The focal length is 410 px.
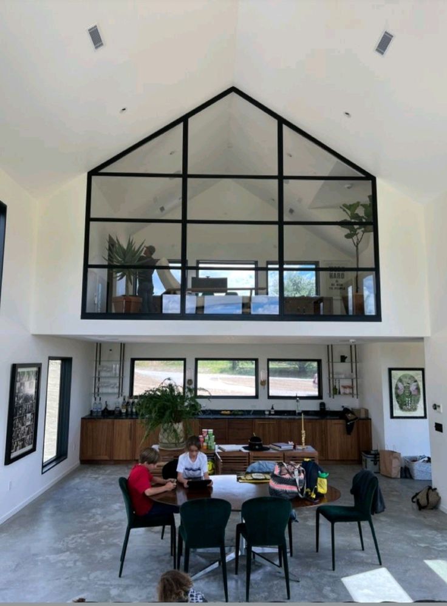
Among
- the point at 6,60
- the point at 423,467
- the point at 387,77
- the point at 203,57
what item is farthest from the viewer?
the point at 423,467

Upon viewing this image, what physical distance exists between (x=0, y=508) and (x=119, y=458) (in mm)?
3276

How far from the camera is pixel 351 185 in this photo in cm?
691

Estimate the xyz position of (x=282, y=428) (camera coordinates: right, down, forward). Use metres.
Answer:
(1.23, 2.61, 8.54)

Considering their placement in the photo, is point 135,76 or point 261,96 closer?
point 135,76

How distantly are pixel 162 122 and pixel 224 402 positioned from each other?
589 centimetres

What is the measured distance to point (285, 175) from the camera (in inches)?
271

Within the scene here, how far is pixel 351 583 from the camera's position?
387cm

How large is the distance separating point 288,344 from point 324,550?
5.28 meters

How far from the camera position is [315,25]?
4840 mm

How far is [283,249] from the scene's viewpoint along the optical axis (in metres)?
6.53

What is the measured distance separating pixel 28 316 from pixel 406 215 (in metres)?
6.03

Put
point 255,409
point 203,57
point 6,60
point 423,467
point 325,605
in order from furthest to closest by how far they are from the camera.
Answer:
1. point 255,409
2. point 423,467
3. point 203,57
4. point 6,60
5. point 325,605

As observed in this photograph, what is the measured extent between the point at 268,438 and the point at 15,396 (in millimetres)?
5021

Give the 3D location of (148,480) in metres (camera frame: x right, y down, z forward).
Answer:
(-0.78, 1.84, 4.26)

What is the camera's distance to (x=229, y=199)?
25.1 feet

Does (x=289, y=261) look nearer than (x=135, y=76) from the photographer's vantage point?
No

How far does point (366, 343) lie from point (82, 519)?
20.5ft

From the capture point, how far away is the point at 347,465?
838 cm

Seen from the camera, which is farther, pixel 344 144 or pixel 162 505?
pixel 344 144

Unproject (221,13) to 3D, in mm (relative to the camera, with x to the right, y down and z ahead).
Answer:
(-27, -3691, 5238)

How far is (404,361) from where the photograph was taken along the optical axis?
823cm

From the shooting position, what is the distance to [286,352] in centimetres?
947
